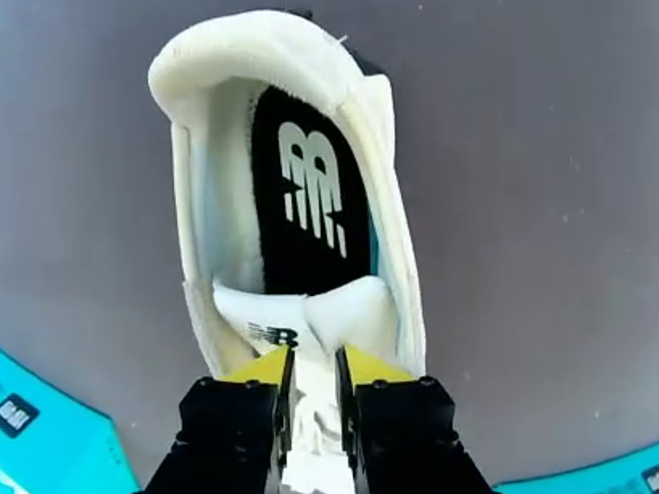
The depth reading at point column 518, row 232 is 18.7 centimetres.
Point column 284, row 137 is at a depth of 14.3 centimetres.
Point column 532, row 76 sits 15.8 centimetres from the camera.
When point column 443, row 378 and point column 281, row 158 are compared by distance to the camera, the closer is point column 281, row 158.
